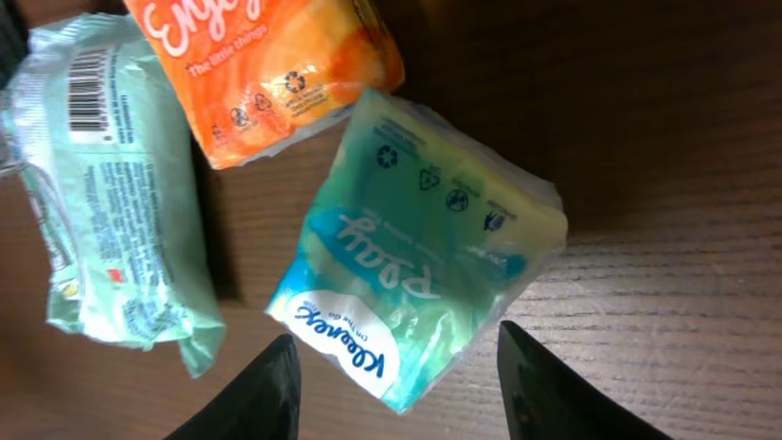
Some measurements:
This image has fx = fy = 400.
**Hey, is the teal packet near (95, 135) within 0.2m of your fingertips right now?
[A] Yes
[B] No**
A

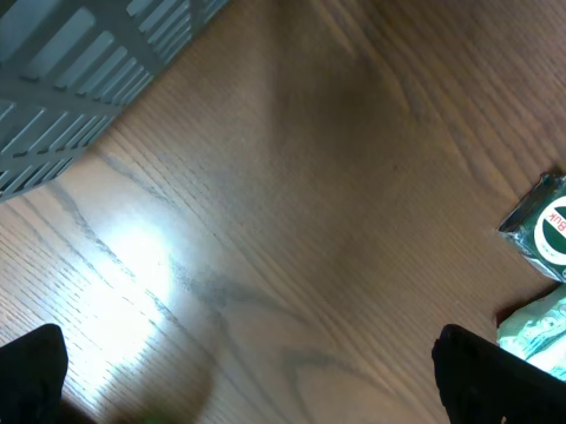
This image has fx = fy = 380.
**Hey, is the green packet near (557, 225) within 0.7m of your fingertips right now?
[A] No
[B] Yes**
B

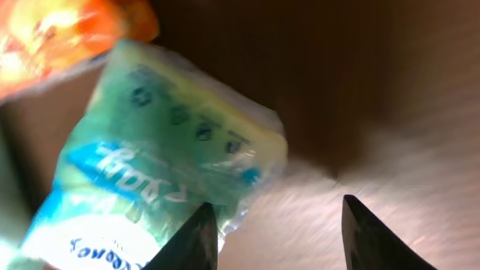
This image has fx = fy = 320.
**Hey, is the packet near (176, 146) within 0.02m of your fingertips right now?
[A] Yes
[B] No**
B

